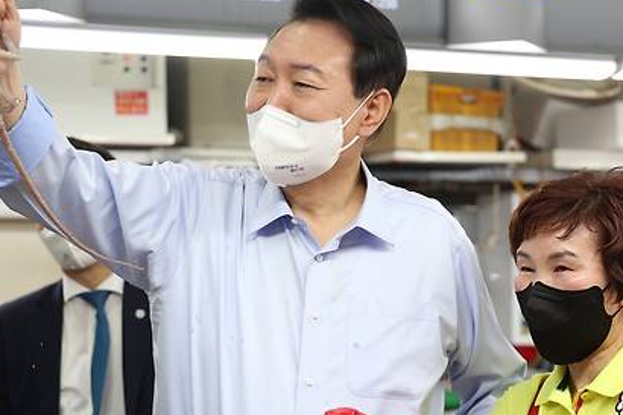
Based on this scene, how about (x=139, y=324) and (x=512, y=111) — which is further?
(x=512, y=111)

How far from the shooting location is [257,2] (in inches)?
135

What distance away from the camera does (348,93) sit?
2.24 metres

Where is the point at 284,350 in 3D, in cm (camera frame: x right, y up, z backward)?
(-4, -24, -213)

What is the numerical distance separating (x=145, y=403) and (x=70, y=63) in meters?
3.02

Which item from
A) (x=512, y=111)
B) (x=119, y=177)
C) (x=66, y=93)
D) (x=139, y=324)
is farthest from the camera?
(x=512, y=111)

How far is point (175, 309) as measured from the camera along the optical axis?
213 centimetres

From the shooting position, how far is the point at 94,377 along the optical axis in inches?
130

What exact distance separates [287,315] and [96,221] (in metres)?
0.36

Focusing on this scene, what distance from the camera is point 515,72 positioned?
12.8 feet

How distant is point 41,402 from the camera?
3.30m

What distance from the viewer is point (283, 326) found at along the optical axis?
2136 mm

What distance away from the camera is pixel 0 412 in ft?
11.1

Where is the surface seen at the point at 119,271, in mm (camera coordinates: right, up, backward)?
(-332, -110, -2196)

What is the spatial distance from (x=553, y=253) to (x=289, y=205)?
0.46 m

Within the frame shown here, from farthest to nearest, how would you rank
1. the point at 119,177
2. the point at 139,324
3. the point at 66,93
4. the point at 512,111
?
the point at 512,111 → the point at 66,93 → the point at 139,324 → the point at 119,177

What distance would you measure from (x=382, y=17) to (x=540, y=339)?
2.16ft

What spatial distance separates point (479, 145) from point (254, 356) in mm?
4530

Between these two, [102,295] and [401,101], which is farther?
[401,101]

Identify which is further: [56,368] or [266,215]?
[56,368]

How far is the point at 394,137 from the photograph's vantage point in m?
6.30

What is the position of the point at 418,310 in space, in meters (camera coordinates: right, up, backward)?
(0.18, -0.18, -2.20)

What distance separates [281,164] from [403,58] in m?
0.36
